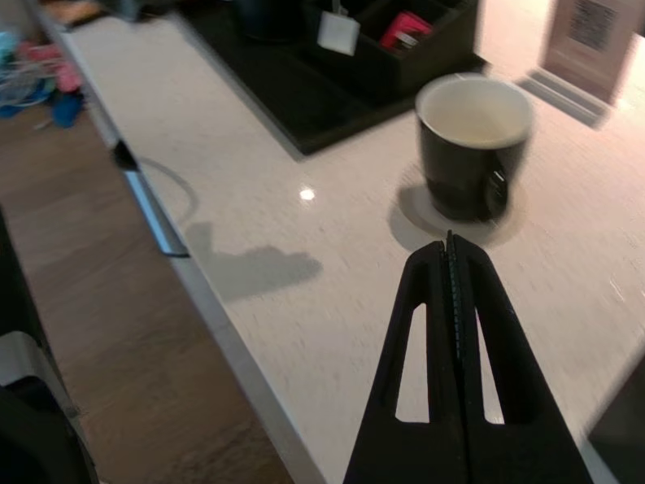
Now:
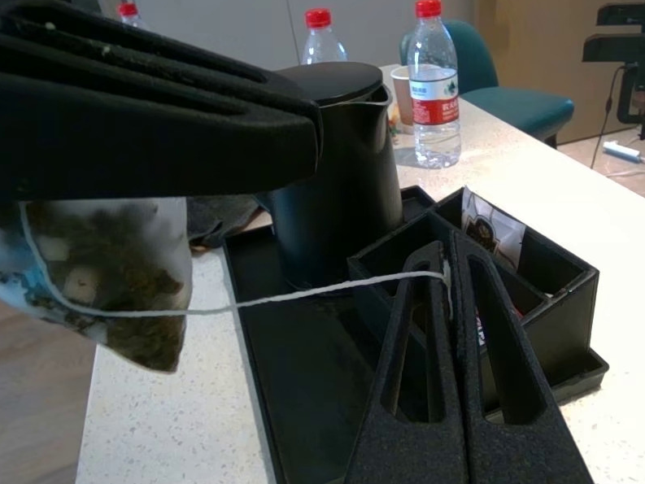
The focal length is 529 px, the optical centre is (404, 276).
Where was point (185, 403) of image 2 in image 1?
[198, 116]
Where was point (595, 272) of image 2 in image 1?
out of view
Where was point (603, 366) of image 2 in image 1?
[484, 63]
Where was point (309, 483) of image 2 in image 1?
[312, 141]
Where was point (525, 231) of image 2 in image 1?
out of view
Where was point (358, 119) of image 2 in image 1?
out of view
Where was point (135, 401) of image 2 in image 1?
[156, 119]
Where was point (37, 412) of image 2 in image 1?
out of view
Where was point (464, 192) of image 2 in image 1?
out of view
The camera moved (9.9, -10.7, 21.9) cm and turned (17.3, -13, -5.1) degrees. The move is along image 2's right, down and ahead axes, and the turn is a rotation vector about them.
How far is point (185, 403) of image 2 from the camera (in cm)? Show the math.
Same point in image 1: (198, 116)
Lens distortion: small
With the camera's turn undone = (198, 116) rotated by (-17.3, 13, 5.1) degrees = (340, 274)
Shift in x = 340 - 185 = 155 px
Pixels from centre = 340 - 404 = -64 px
Depth = (focal length · move right - pixels from centre · move ahead) / shift = (529 · 9.9 - (-64) · 21.9) / 155 = (5237.1 - (-1401.6)) / 155 = 6638.7 / 155 = 42.8 cm
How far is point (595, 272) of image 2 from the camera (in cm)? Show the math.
Same point in image 1: out of view, so can't triangulate
Depth ≈ 34.7 cm
